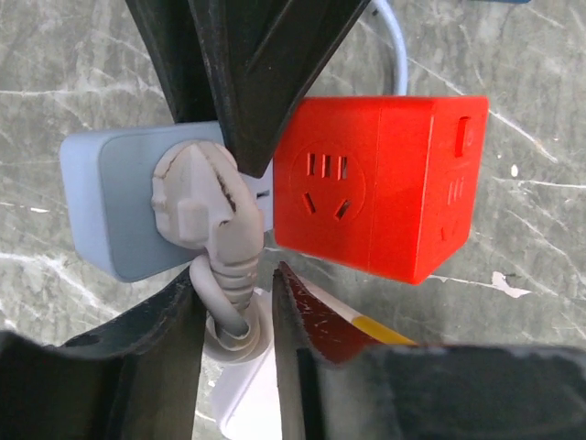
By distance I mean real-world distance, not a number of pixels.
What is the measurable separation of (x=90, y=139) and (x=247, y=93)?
0.157ft

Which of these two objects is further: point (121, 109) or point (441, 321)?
point (441, 321)

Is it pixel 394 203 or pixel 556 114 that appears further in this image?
pixel 556 114

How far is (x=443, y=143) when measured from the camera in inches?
4.80

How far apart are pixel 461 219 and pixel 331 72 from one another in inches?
6.50

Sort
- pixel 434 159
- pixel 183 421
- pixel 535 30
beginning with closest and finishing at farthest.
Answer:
pixel 183 421
pixel 434 159
pixel 535 30

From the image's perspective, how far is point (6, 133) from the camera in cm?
24.3

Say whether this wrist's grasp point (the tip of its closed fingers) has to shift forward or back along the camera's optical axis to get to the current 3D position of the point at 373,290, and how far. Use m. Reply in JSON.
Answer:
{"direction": "forward", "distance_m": 0.139}

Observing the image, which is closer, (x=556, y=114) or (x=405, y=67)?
(x=405, y=67)

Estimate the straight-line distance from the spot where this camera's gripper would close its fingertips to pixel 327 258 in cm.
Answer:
3.2

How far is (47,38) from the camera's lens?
244 millimetres

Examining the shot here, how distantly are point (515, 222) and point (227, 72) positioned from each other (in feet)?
0.862

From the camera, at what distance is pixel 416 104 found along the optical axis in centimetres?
11.5

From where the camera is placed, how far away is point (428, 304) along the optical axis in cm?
29.4

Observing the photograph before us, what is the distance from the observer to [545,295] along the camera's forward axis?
307 mm

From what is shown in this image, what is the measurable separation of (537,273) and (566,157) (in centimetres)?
8.7

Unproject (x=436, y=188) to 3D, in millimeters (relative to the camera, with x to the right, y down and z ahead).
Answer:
(43, -10, 124)

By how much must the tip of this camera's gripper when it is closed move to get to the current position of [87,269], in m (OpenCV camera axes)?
(-0.120, 0.015, 0.108)

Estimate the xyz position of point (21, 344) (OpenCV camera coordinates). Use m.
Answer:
(-0.024, 0.011, 0.033)

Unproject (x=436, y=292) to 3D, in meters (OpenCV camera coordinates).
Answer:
(0.102, 0.052, 0.294)

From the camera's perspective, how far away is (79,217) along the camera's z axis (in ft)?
0.352

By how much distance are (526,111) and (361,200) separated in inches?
9.09

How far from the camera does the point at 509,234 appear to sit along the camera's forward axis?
0.300 m

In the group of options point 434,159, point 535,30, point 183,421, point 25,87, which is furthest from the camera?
point 535,30

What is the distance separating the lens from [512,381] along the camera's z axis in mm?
34

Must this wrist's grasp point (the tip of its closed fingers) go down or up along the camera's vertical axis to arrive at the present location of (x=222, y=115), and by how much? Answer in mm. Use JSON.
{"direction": "up", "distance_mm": 51}

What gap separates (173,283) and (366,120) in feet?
0.250
